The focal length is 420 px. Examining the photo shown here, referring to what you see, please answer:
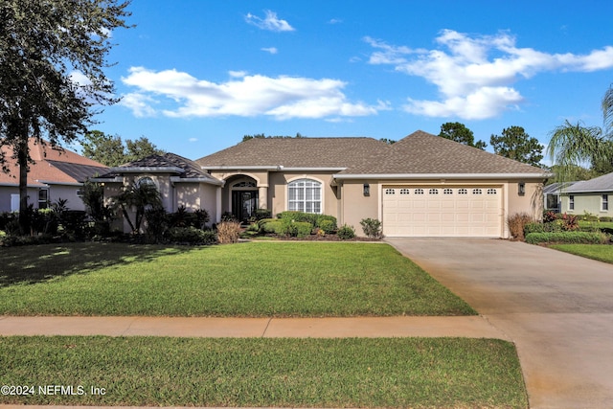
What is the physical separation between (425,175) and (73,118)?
13.5 metres

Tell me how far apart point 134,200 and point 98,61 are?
636 centimetres

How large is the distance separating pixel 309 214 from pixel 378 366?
16.3 m

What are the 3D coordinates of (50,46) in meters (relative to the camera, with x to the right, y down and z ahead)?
(-6.85, -4.23, 11.12)

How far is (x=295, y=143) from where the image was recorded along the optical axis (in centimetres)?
2547

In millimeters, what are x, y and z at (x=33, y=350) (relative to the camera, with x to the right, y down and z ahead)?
(-3198, 1702, 4859)

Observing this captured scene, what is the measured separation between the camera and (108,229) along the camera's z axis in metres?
17.1

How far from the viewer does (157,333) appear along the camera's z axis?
5.54 m

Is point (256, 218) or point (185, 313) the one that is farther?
point (256, 218)

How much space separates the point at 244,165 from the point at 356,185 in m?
6.56

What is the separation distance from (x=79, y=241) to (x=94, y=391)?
13.9 m

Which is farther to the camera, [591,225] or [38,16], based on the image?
[591,225]

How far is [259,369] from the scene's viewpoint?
4.30 meters

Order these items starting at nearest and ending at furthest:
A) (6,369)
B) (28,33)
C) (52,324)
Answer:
1. (6,369)
2. (52,324)
3. (28,33)

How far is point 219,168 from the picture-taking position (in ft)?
71.7

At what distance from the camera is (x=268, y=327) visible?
5832 mm

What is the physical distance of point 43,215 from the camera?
1750cm

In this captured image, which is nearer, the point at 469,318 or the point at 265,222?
the point at 469,318

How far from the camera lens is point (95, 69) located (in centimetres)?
1265

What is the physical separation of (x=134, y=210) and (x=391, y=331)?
15.8 meters

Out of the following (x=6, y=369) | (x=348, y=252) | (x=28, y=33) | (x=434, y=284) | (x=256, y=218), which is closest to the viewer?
(x=6, y=369)

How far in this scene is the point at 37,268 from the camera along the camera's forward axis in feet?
33.1

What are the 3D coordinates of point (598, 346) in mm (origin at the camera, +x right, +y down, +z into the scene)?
(3635, 1767, 5180)
